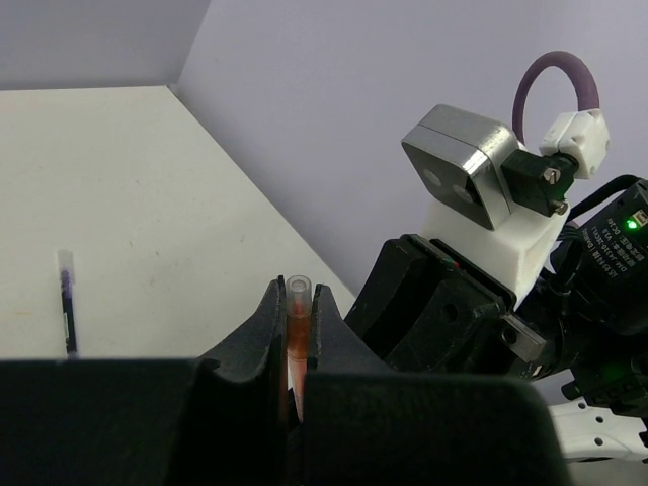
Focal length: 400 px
Camera distance of the spot at pixel (x=396, y=266)? I need it in centimeters. Number only.
Answer: 17.5
Please tell me the depth of the spot at pixel (x=220, y=14) as seen from the camera. I need it in centimeters. Number only.
Answer: 71.7
How far off is the spot at pixel (x=567, y=38) from whoever took this picture? I need it in centimeters. Number only.
Answer: 49.7
